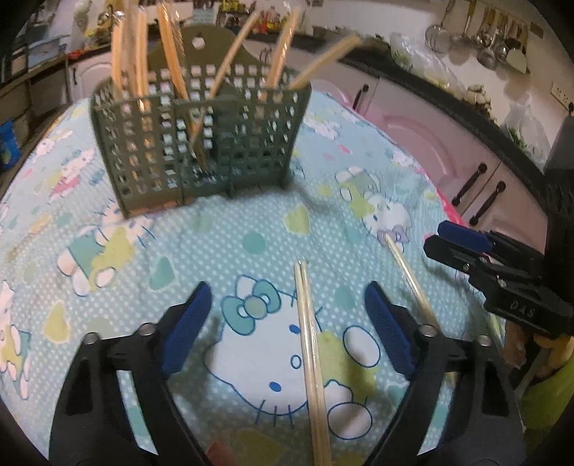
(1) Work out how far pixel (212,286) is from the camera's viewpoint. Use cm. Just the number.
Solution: 15.1
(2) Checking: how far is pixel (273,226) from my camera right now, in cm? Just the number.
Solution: 20.0
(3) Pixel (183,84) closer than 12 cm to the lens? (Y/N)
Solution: N
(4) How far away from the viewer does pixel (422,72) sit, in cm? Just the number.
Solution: 37.0
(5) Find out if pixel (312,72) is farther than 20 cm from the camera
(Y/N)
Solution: N
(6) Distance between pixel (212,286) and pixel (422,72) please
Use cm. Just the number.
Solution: 62.7
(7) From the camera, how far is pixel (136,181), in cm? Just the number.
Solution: 15.5
